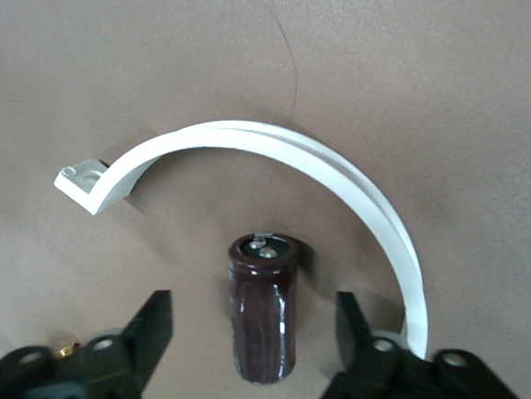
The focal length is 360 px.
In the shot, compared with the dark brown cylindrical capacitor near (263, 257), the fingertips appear lower.
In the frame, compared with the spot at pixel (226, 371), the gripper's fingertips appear higher.
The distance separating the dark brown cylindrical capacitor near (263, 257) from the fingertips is 36 mm.
